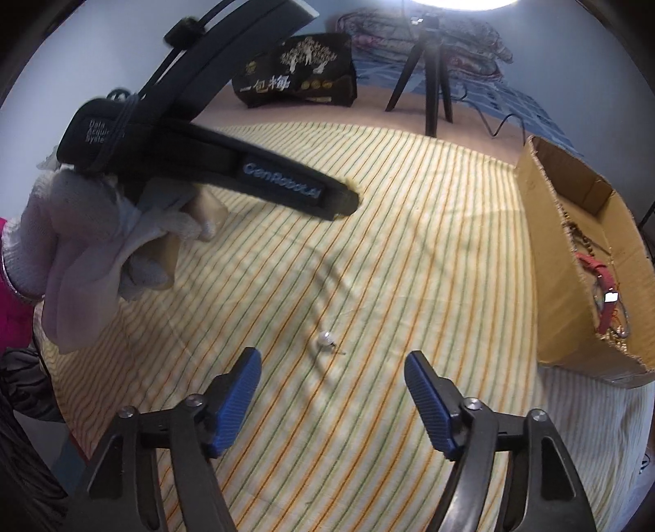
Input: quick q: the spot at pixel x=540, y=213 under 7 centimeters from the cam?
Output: nope
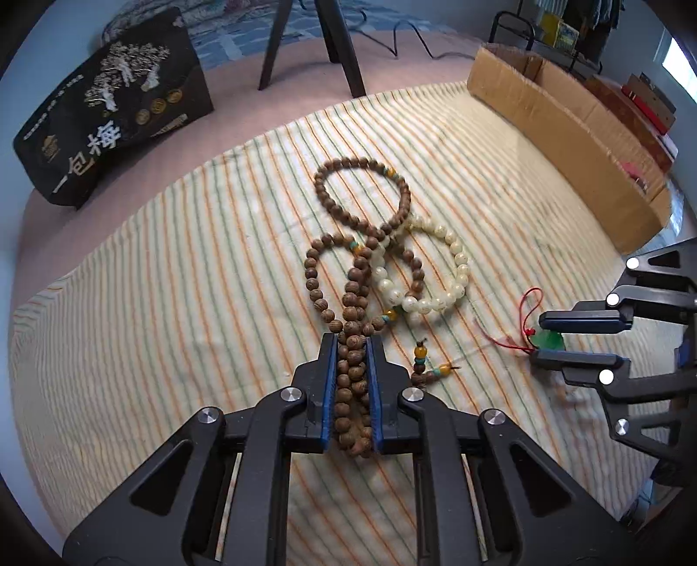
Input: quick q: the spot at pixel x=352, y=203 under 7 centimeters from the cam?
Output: nope
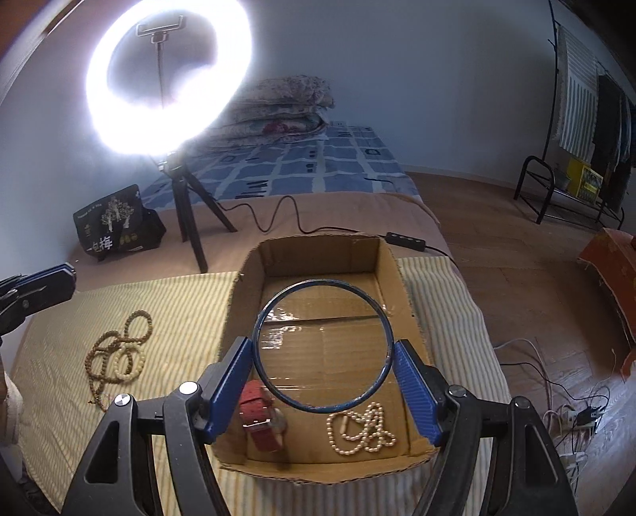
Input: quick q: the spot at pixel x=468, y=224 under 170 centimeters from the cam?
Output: yep
